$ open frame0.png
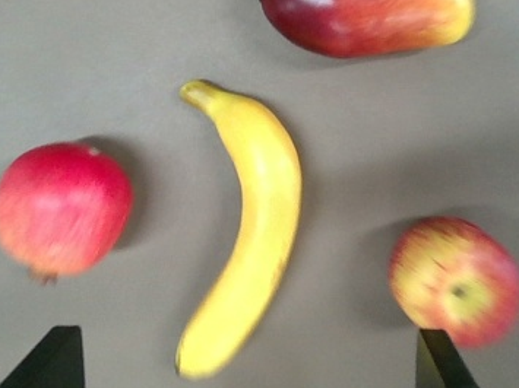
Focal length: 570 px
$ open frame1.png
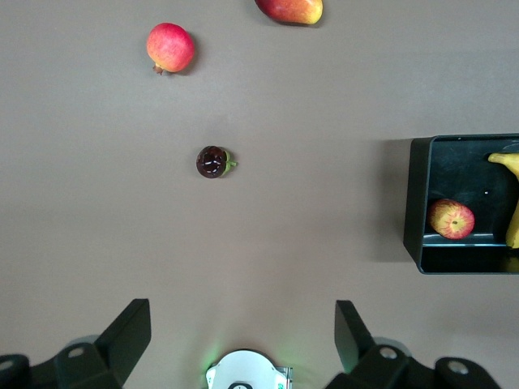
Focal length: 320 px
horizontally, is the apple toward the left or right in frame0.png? right
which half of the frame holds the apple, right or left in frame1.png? right
